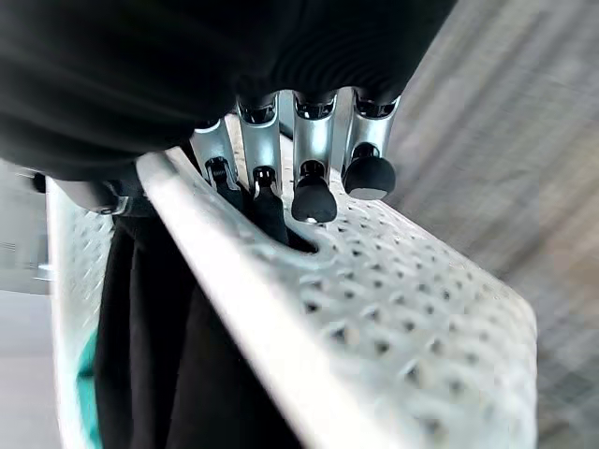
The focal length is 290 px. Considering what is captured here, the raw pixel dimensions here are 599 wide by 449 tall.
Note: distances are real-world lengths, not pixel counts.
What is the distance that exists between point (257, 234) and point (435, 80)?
84.2cm

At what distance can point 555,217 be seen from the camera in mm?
531

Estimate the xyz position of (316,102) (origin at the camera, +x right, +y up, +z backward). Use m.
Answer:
(0.010, 0.043, -0.093)

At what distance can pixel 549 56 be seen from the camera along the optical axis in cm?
56.2

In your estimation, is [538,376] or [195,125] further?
[538,376]

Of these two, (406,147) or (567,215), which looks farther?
(406,147)

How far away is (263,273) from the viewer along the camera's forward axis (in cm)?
8.9

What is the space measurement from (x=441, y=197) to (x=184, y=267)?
2.370ft

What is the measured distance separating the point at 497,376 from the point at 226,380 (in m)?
0.10

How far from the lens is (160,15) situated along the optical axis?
3.8 centimetres

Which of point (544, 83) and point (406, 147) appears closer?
point (544, 83)

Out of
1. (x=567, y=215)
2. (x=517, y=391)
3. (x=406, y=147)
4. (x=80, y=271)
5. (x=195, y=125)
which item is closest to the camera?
(x=195, y=125)

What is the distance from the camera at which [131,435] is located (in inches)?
4.03

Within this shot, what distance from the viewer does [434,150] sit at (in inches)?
28.36

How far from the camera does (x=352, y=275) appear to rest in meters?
0.12

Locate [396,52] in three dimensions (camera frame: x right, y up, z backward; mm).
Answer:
(25, 42, -68)

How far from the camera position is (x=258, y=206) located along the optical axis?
0.429 ft

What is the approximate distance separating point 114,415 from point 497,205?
0.71 meters

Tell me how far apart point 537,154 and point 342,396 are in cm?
70.4

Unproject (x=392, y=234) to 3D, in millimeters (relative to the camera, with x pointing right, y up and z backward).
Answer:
(54, 2, -148)

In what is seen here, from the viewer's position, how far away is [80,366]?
149 mm

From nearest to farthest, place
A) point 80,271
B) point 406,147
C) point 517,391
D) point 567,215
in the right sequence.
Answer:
1. point 517,391
2. point 80,271
3. point 567,215
4. point 406,147
